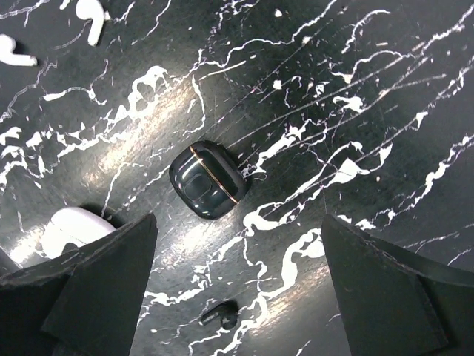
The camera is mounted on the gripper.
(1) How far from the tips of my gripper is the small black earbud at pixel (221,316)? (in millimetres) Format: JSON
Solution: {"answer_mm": 114}
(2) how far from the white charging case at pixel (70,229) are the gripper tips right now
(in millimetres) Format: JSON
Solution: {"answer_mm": 137}
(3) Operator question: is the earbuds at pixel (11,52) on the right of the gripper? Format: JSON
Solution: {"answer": false}
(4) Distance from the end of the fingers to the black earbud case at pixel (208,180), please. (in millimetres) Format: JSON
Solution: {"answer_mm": 54}
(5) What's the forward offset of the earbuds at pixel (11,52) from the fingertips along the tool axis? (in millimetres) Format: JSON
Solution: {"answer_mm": 136}
